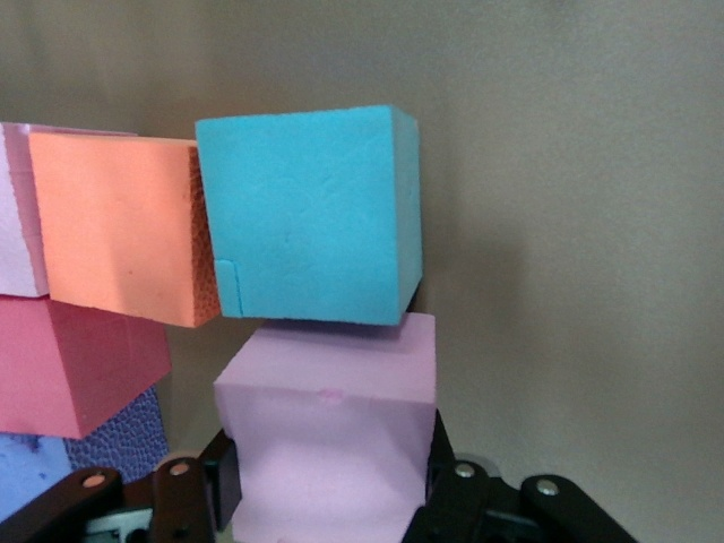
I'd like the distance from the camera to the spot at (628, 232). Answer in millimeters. It's roughly 159 millimeters from the lens.
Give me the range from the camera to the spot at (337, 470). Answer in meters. It's roughly 0.126 meters from the lens.
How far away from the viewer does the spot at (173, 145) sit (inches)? That's 5.2 inches.
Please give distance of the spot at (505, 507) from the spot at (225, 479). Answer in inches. About 3.0 inches, straight-line.
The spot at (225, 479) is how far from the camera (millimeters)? Close to 123 millimeters.
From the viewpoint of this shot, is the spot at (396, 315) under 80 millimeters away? No.
